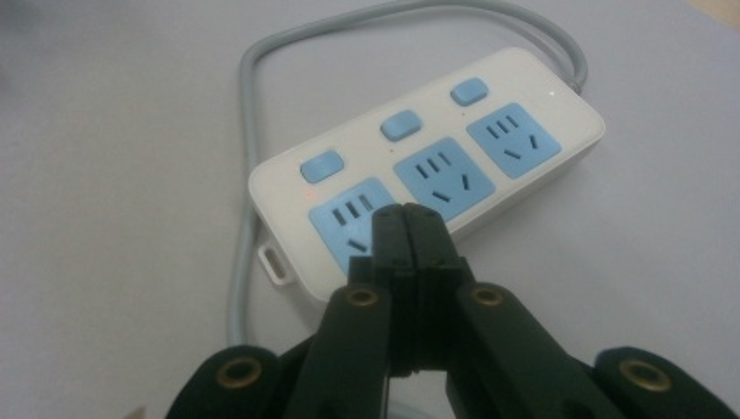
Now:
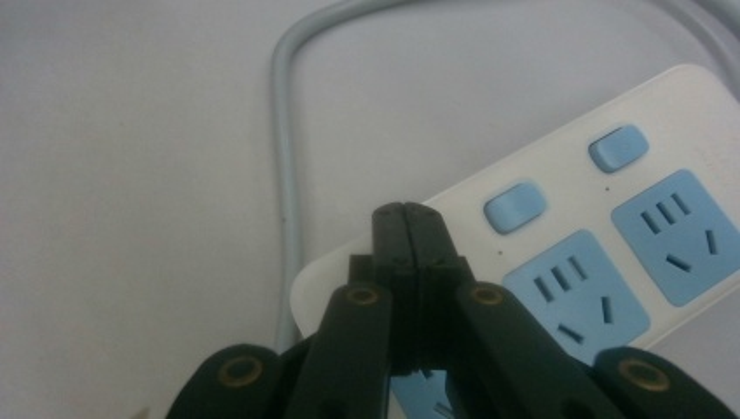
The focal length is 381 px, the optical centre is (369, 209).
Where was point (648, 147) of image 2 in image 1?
[488, 90]
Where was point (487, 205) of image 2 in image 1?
[383, 125]
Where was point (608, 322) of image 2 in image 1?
[467, 189]
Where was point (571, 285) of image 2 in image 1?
[440, 168]
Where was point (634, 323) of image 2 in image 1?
[484, 189]
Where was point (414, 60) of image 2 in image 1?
[342, 63]
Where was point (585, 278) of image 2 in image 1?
[450, 164]
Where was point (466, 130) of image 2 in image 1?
[380, 103]
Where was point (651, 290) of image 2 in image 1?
[495, 170]
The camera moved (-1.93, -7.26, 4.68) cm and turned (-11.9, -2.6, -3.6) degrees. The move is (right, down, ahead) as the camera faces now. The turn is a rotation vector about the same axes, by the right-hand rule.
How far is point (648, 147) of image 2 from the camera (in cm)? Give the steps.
Same point in image 1: (488, 90)
Lens distortion: small
With the camera's turn undone = (488, 90) rotated by (11.9, 2.6, 3.6) degrees = (530, 2)
Parallax in y = 2 - 147 = -145 px
Pixels from centre = 2 - 209 = -207 px
Depth = (focal length × move down - pixels from centre × move ahead) / parallax = (381 × (-7.26) - (-207) × 4.68) / (-145) = (-2766.06 - (-968.76)) / (-145) = -1797.3 / (-145) = 12.4 cm
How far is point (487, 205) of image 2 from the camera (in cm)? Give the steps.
Same point in image 1: (383, 125)
Lens distortion: small
With the camera's turn undone = (383, 125) rotated by (11.9, 2.6, 3.6) degrees = (410, 38)
Parallax in y = 38 - 205 = -167 px
Pixels from centre = 38 - 209 = -171 px
Depth = (focal length × move down - pixels from centre × move ahead) / parallax = (381 × (-7.26) - (-171) × 4.68) / (-167) = (-2766.06 - (-800.28)) / (-167) = -1965.78 / (-167) = 11.8 cm
